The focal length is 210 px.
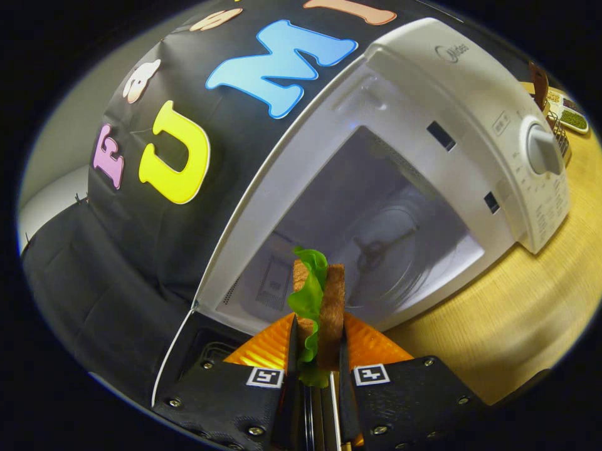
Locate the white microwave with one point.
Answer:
(465, 81)

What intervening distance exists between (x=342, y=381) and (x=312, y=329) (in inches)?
2.06

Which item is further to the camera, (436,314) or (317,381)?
(436,314)

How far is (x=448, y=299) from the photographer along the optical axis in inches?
6.80

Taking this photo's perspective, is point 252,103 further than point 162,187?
No

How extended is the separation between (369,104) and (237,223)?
110 millimetres

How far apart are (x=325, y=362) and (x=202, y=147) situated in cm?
57.2

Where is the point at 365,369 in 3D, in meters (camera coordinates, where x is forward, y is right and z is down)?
(0.059, 0.025, 0.067)

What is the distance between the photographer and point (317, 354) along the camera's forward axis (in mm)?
96

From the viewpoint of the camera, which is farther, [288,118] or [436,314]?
[288,118]

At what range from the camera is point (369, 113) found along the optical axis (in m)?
0.083

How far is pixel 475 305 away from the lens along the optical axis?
13.1cm

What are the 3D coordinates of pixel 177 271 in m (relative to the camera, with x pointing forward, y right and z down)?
(0.712, -0.519, 0.212)

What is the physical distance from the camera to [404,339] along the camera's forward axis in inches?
7.39

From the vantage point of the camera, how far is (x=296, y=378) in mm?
64

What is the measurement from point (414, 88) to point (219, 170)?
0.515m

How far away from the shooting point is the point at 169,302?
769mm

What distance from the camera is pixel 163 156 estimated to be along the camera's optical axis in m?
0.494
